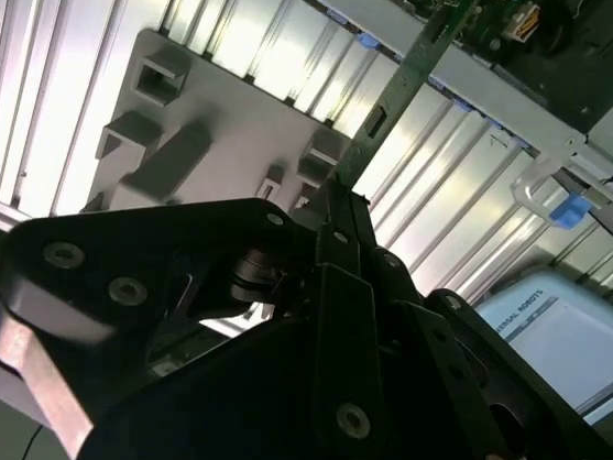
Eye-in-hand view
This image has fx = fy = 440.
Is the spot at (205, 204) or is the ram located at (408, 86) the farther one from the camera?
(a) the spot at (205, 204)
(b) the ram located at (408, 86)
Answer: (b) the ram located at (408, 86)
Which object has the greater depth, the spot at (85, 324) or the spot at (62, 1)?
(a) the spot at (62, 1)
(b) the spot at (85, 324)
Answer: (a) the spot at (62, 1)
Is it the case that the spot at (65, 237) lies farther from the camera than the spot at (583, 335)?
(a) No
(b) Yes
Answer: (a) No
For the log: distance between the ram located at (408, 86) and the spot at (85, 324)?
(a) 133 mm
(b) 67 mm
Answer: (a) 133 mm
is the spot at (102, 36) further away than 200 mm from cam
(a) Yes
(b) No
Answer: (a) Yes
